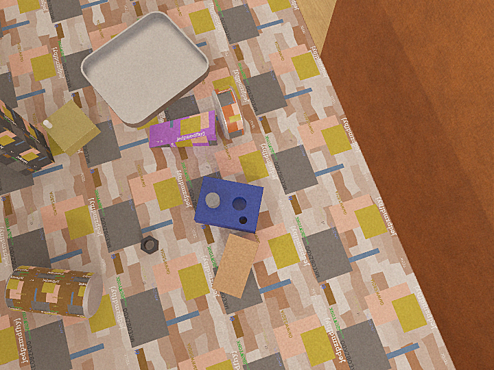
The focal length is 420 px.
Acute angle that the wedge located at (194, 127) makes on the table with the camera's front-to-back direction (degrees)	89 deg
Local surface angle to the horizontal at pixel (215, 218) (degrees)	1 deg
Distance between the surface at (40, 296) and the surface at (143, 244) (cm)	16.1 centimeters
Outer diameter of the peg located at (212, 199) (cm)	2.2 centimeters
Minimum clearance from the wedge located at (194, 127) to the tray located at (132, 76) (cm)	0.7 centimeters
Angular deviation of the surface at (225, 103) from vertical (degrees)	87 deg
